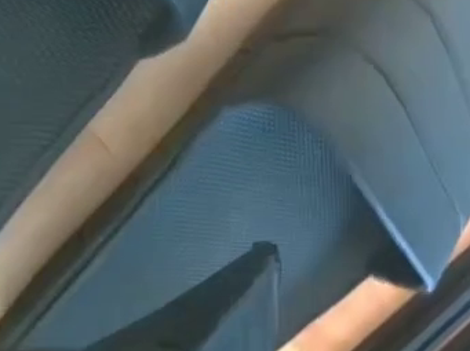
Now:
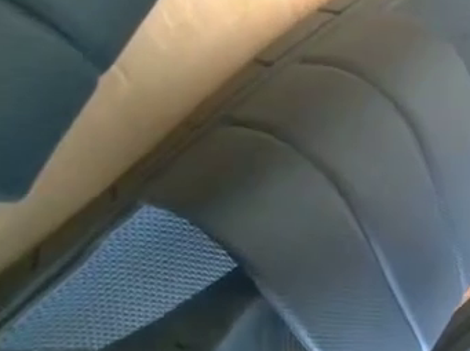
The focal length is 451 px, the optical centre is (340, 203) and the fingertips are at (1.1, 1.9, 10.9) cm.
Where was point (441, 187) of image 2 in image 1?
[465, 84]
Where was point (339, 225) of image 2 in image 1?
[393, 111]
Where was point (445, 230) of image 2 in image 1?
out of view
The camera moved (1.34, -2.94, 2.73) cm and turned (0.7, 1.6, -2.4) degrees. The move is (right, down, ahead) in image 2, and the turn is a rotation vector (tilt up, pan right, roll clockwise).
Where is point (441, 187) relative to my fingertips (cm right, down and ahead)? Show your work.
In image 1: (465, 84)
Lens distortion: small
Corrected for the turn = (465, 84) rotated by (-0.7, -1.6, 2.4) degrees = (456, 96)
Parallax in y = 96 - 187 = -91 px
Pixels from centre = 96 - 203 = -107 px
Depth = (focal length * move down - pixels from centre * move ahead) / parallax = (451 * (-2.94) - (-107) * 2.73) / (-91) = (-1325.94 - (-292.11)) / (-91) = -1033.83 / (-91) = 11.4 cm
Right of the camera = (x - centre x) * depth / focal length = (441 - 340) * 11.4 / 451 = 2.6 cm
Down from the camera = (y - centre y) * depth / focal length = (187 - 203) * 11.4 / 451 = -0.4 cm
From the fingertips = (right, down, depth) - fingertips = (2.6, -0.4, 11.4) - (1.1, 1.9, 10.9) = (1.5, -2.3, 0.5) cm
If I closed now, would that point be between the fingertips? no
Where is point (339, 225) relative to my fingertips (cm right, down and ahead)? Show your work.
In image 1: (393, 111)
Lens distortion: small
Corrected for the turn = (393, 111) rotated by (-0.7, -1.6, 2.4) degrees = (384, 119)
Parallax in y = 119 - 225 = -106 px
Pixels from centre = 119 - 203 = -84 px
Depth = (focal length * move down - pixels from centre * move ahead) / parallax = (451 * (-2.94) - (-84) * 2.73) / (-106) = (-1325.94 - (-229.32)) / (-106) = -1096.62 / (-106) = 10.3 cm
Right of the camera = (x - centre x) * depth / focal length = (339 - 340) * 10.3 / 451 = 0.0 cm
Down from the camera = (y - centre y) * depth / focal length = (225 - 203) * 10.3 / 451 = 0.5 cm
From the fingertips = (right, down, depth) - fingertips = (0.0, 0.5, 10.3) - (1.1, 1.9, 10.9) = (-1.1, -1.4, -0.6) cm
If I closed now, would that point be between the fingertips? maybe
